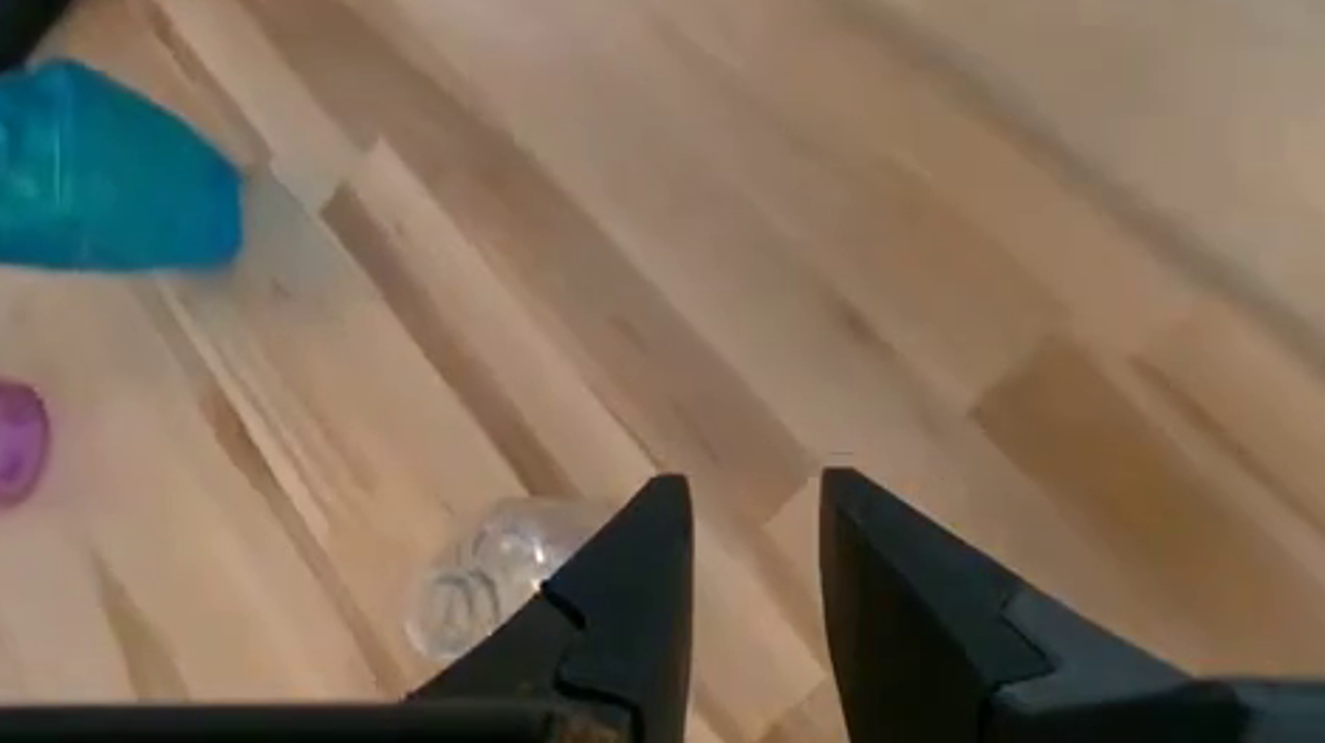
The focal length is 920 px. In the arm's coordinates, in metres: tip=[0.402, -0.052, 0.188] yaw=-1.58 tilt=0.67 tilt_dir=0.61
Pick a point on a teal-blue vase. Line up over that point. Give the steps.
Teal-blue vase: at (80, 182)
Where the gripper would land: (969, 512)
Gap right in the picture ~ -0.298 m
Gap up in the picture ~ 0.120 m
Picture right, in the arm's axes = (cos(yaw), sin(yaw)) = (cos(-1.58), sin(-1.58)) = (-0.009, -1.000)
Picture up, in the arm's axes = (-sin(yaw), cos(yaw)) = (1.000, -0.009)
Move = gap right * picture right + gap up * picture up = -0.298 * (-0.009, -1.000) + 0.120 * (1.000, -0.009) = (0.123, 0.297) m
Target = tip + move = (0.402, -0.052) + (0.123, 0.297) = (0.525, 0.245) m
Distance to move = sqrt(0.123**2 + 0.297**2) = 0.321 m
Lined up to begin with (within 0.02 m)? 0.321 >= 0.02, so no
